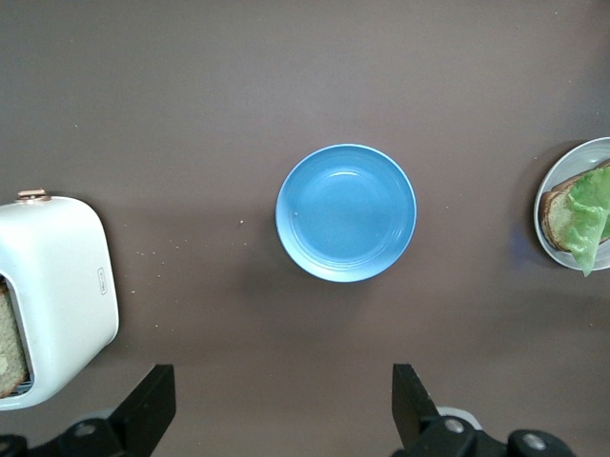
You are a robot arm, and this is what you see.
5.9 in of clearance, enough for the blue plate at (x=346, y=209)? (Y/N)
N

Calculate the distance from the toaster at (x=55, y=270) to the blue plate at (x=346, y=209). Roughly is fine.
Roughly 15 in.

What's the depth to the bread slice at (x=556, y=216)? Roughly is fine.
It's roughly 21 in from the lens.

i need the depth for the toaster at (x=55, y=270)
Roughly is fine.
The depth is 16 in.

